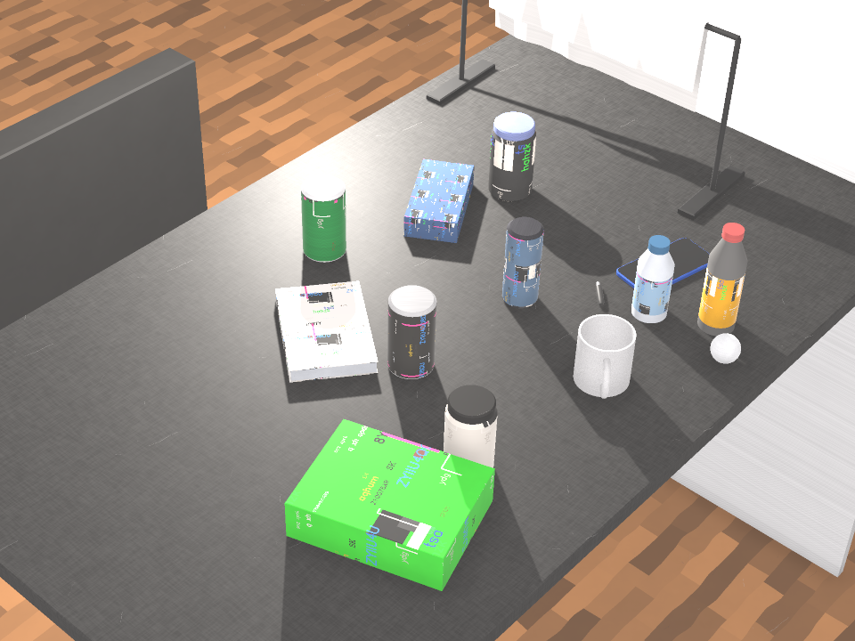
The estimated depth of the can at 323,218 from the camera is 2.32 m.
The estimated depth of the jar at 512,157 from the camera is 2.44 m.
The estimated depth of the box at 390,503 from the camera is 1.92 m.
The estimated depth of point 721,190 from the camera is 2.52 m.
